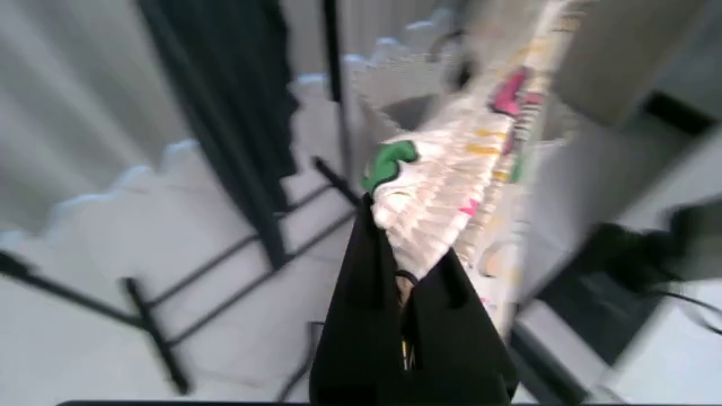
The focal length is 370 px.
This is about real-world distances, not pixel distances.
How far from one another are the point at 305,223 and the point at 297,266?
0.152m

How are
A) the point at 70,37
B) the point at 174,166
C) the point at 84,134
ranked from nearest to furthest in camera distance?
1. the point at 70,37
2. the point at 84,134
3. the point at 174,166

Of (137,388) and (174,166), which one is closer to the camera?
(137,388)

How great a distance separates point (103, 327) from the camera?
1.047 metres

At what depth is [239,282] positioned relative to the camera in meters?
1.105

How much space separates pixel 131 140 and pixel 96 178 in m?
0.188

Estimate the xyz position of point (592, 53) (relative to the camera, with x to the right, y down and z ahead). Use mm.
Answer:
(861, -565, 1340)

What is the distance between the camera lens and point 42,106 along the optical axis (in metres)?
1.006

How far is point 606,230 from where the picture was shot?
0.629 m

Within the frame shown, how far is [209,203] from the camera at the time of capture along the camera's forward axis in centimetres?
126.5

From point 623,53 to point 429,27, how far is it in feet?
2.803

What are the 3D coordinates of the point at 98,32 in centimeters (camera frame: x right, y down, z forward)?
(-69.7, -46.7, 96.8)

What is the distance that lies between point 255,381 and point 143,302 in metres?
0.414

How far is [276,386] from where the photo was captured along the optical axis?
96.3cm

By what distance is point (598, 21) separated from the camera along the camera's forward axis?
1268 millimetres

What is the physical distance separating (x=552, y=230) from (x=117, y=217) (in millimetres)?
1455

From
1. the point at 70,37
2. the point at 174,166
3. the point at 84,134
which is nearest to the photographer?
the point at 70,37

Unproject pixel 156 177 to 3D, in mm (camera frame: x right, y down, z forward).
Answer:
(-736, -104, 1322)

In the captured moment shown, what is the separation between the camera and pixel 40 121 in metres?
1.021

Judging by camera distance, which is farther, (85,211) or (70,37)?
(85,211)

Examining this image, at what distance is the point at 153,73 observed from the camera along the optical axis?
113.7 cm

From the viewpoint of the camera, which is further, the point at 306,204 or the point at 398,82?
the point at 306,204

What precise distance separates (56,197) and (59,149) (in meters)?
0.214
